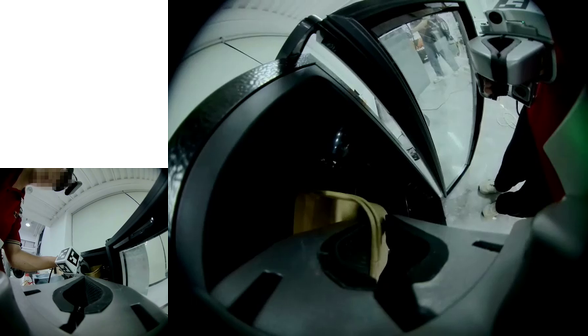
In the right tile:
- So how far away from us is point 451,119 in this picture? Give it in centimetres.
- about 97.5cm
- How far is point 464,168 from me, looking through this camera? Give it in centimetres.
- about 72.5cm
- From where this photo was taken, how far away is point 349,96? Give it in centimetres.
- about 10.2cm
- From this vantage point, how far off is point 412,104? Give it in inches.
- about 4.5in
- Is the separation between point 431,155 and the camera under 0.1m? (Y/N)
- N
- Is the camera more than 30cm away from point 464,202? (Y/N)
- Y
